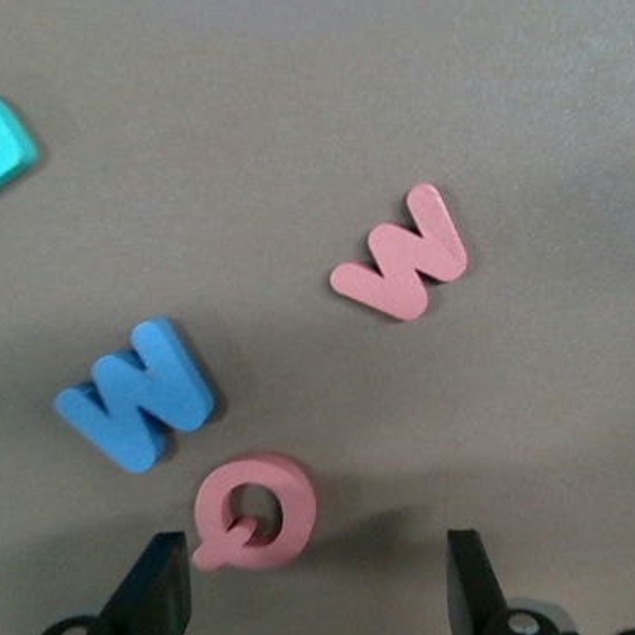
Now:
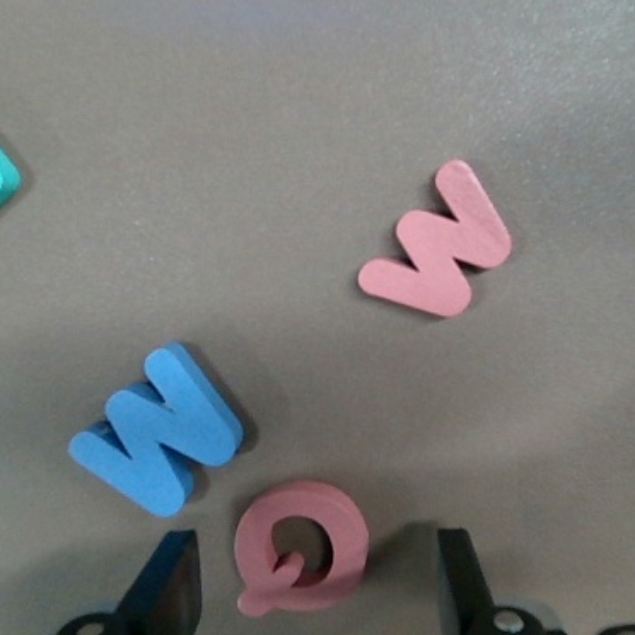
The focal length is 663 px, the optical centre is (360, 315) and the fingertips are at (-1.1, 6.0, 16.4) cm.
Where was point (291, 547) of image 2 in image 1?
[246, 511]
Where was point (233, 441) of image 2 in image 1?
[203, 410]
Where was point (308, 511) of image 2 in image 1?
[264, 479]
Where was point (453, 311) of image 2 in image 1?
[411, 316]
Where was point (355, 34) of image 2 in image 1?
[350, 63]
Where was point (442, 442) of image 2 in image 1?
[391, 430]
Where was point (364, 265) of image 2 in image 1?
[336, 267]
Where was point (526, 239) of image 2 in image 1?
[481, 259]
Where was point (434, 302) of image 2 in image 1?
[395, 306]
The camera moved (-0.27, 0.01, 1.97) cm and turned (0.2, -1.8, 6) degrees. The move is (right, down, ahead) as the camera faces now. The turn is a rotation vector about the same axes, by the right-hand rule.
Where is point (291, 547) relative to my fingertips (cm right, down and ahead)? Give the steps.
In image 1: (246, 511)
Lens distortion: small
Corrected for the turn = (246, 511) rotated by (-0.2, 1.8, -6) degrees = (288, 522)
Shift in y = 522 - 547 = -25 px
Pixels from centre = 522 - 315 = 207 px
Depth = (focal length · move down - pixels from centre · move ahead) / shift = (663 · 0.01 - 207 · 1.97) / (-25) = (6.63 - 407.79) / (-25) = -401.16 / (-25) = 16.0 cm
Right of the camera = (x - centre x) · depth / focal length = (291 - 360) · 16.0 / 663 = -1.7 cm
Down from the camera = (y - centre y) · depth / focal length = (547 - 315) · 16.0 / 663 = 5.6 cm
Offset = (right, down, depth) - fingertips = (-1.7, 5.6, 16.0) - (-1.1, 6.0, 16.4) = (-0.6, -0.4, -0.4) cm
Between the fingers? yes
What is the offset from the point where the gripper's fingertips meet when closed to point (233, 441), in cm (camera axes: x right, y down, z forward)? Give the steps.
In image 1: (203, 410)
Lens distortion: small, but there's too little parallax to triangulate reliably
Depth by eye ≈ 15.6 cm
Right of the camera = (x - centre x) · depth / focal length = (233 - 360) · 15.6 / 663 = -3.0 cm
Down from the camera = (y - centre y) · depth / focal length = (441 - 315) · 15.6 / 663 = 3.0 cm
Offset = (right, down, depth) - fingertips = (-3.0, 3.0, 15.6) - (-1.1, 6.0, 16.4) = (-1.9, -3.0, -0.8) cm
Between the fingers? no
